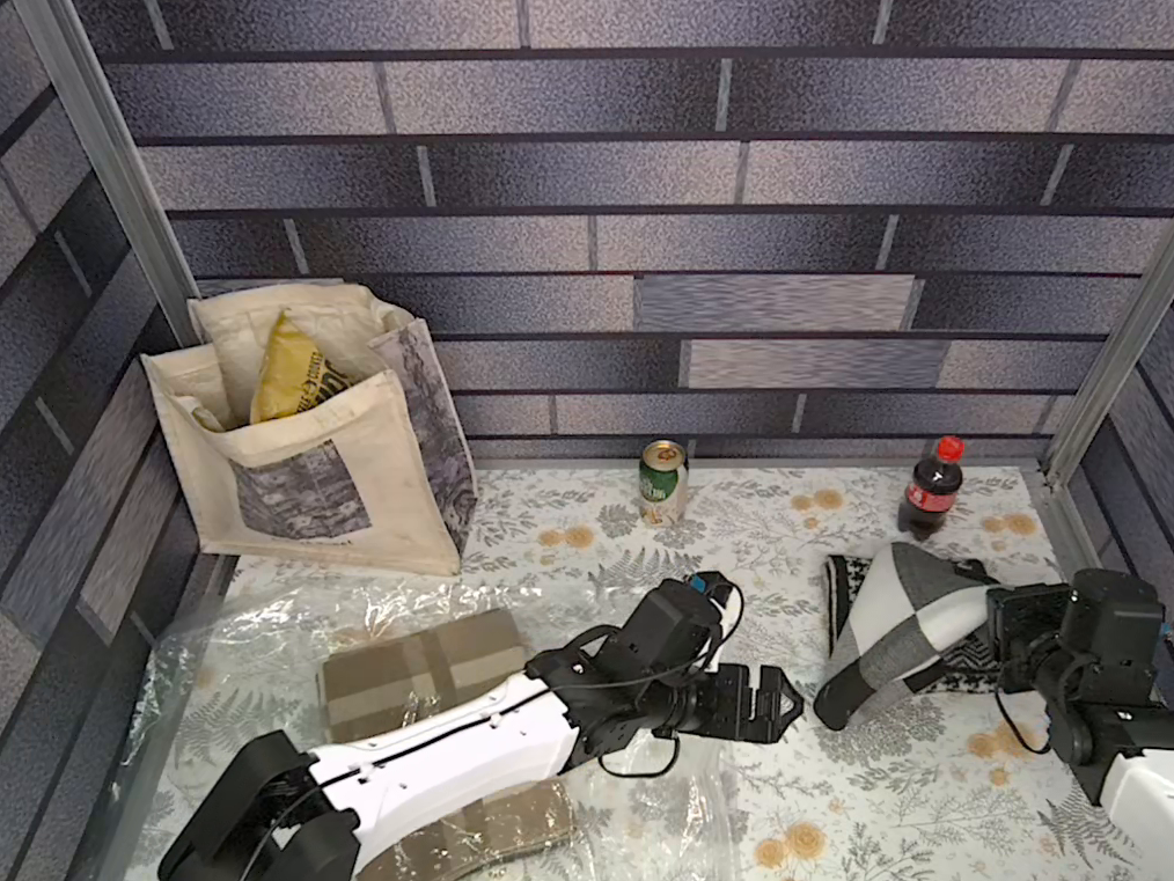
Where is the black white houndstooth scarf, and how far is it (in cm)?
(966, 674), 98.5 cm
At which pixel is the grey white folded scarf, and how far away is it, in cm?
(916, 610), 89.4 cm
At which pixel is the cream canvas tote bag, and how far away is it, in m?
(381, 476), 1.011 m
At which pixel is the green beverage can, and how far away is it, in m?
(663, 465), 1.085 m
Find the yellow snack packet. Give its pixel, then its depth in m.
(295, 377), 0.996 m
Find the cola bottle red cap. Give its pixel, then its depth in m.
(930, 500), 1.077 m
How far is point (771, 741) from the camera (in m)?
0.71
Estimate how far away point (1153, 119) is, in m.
0.90
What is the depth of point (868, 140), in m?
0.93
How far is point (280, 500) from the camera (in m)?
0.97
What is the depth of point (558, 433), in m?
1.24
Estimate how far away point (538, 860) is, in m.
0.87
